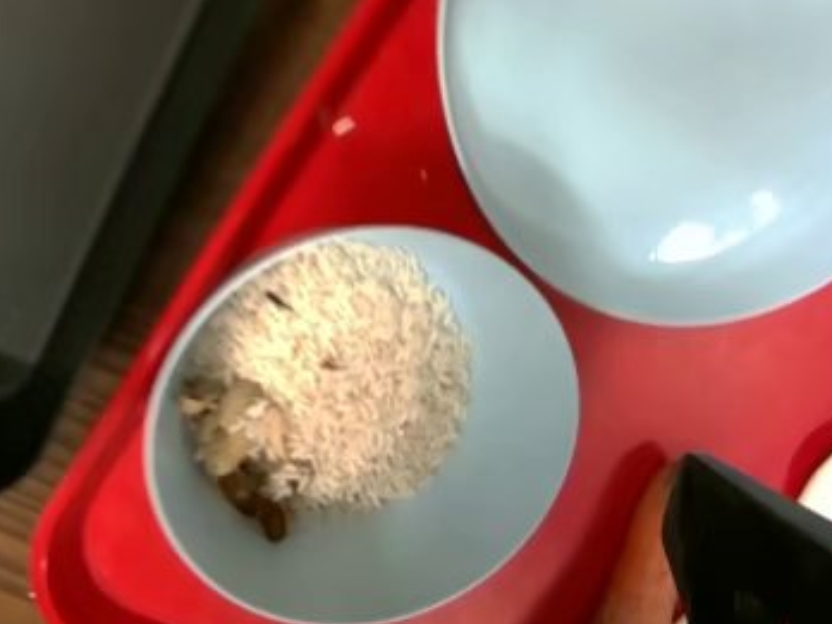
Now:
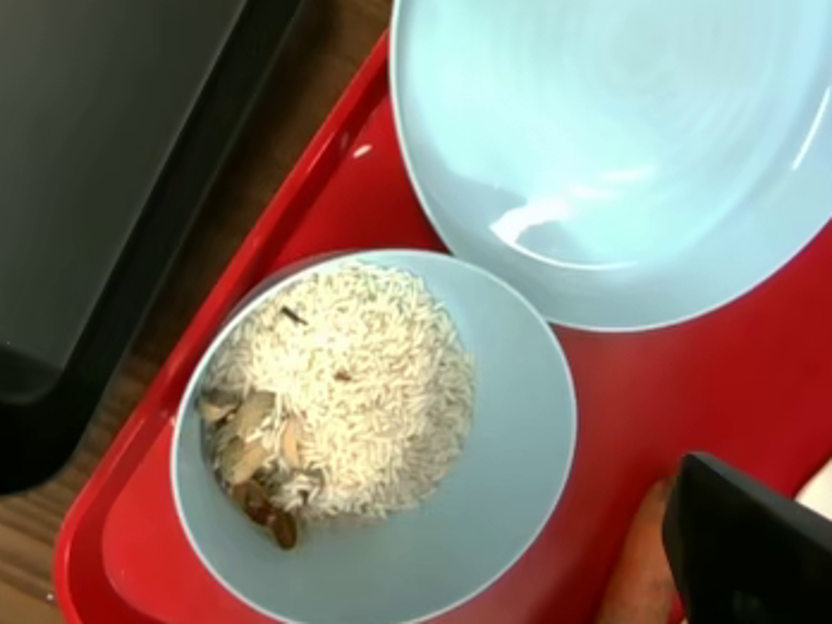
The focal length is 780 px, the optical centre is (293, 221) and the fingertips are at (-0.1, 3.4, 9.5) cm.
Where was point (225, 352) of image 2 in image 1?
[206, 339]
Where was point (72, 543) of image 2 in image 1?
[50, 541]
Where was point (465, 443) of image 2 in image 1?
[462, 428]
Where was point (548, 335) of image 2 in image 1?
[548, 319]
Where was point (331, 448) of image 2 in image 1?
[318, 439]
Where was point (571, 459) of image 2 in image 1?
[572, 450]
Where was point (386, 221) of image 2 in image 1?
[375, 197]
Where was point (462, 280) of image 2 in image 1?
[460, 259]
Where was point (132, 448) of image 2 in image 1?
[111, 441]
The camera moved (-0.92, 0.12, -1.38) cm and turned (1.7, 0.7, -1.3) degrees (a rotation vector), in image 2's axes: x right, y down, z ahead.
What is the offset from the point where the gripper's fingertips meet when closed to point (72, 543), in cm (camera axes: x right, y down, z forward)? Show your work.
Same point in image 1: (50, 541)
Lens distortion: small
Without the rotation = (50, 541) rotated by (-1.7, -0.7, 1.3) degrees = (29, 564)
Parallax in x = 29 - 72 = -43 px
Pixels from centre = 29 - 293 = -264 px
Depth = (focal length * move right - pixels from centre * move ahead) / parallax = (780 * (-0.92) - (-264) * (-1.38)) / (-43) = (-717.6 - 364.32) / (-43) = -1081.92 / (-43) = 25.2 cm
Right of the camera ≈ -7.2 cm
Down from the camera ≈ 10.5 cm
Offset = (right, down, depth) - fingertips = (-7.2, 10.5, 25.2) - (-0.1, 3.4, 9.5) = (-7.1, 7.1, 15.7) cm
Between the fingers? no
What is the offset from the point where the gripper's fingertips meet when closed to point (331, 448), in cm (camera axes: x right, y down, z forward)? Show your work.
Same point in image 1: (318, 439)
Lens distortion: small
Without the rotation = (318, 439) rotated by (-1.7, -0.7, 1.3) degrees = (303, 465)
Parallax in x = 303 - 331 = -28 px
Pixels from centre = 303 - 293 = 10 px
Depth = (focal length * move right - pixels from centre * move ahead) / parallax = (780 * (-0.92) - 10 * (-1.38)) / (-28) = (-717.6 - (-13.8)) / (-28) = -703.8 / (-28) = 25.1 cm
Right of the camera = (x - centre x) * depth / focal length = (331 - 293) * 25.1 / 780 = 1.2 cm
Down from the camera = (y - centre y) * depth / focal length = (448 - 221) * 25.1 / 780 = 7.3 cm
Offset = (right, down, depth) - fingertips = (1.2, 7.3, 25.1) - (-0.1, 3.4, 9.5) = (1.3, 3.9, 15.6) cm
Between the fingers? no
